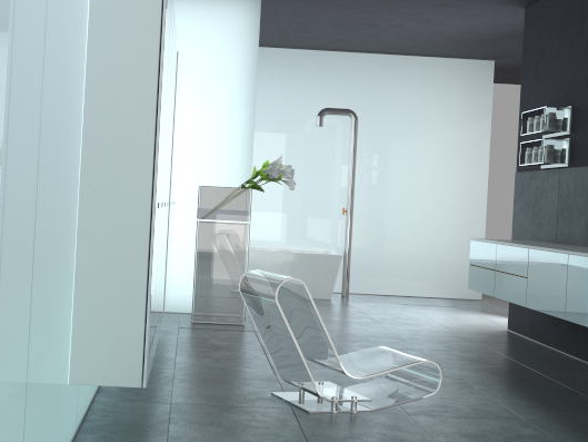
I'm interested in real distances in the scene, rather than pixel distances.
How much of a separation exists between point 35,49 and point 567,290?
5.78 m

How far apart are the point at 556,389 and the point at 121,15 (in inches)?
190

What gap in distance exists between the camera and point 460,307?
14338mm

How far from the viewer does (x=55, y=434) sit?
454 centimetres

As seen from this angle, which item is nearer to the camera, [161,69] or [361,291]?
[161,69]

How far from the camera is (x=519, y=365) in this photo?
29.8ft

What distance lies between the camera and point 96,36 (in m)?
4.94

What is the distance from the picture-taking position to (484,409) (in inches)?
273

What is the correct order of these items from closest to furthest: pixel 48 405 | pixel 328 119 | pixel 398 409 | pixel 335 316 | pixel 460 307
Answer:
pixel 48 405, pixel 398 409, pixel 335 316, pixel 460 307, pixel 328 119

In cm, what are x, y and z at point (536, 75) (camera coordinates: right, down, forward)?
(272, -164, 1132)

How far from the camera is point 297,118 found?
15.4m

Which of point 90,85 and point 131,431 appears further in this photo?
point 131,431

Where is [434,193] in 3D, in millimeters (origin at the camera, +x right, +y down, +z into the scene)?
(2185, -439, 15662)

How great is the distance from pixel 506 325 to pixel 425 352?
3105 millimetres

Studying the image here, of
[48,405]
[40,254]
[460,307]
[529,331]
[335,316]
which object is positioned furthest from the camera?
[460,307]

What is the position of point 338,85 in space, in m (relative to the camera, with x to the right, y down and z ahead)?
(0.69, -2.12, 15.47)

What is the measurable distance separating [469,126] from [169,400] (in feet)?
33.5

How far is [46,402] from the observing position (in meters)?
4.18

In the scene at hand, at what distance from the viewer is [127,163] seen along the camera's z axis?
16.3ft

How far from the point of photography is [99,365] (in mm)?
4982

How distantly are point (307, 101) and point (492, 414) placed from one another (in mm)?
9291

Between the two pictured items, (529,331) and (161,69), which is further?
(529,331)

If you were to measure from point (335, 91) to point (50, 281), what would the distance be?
11.7 metres
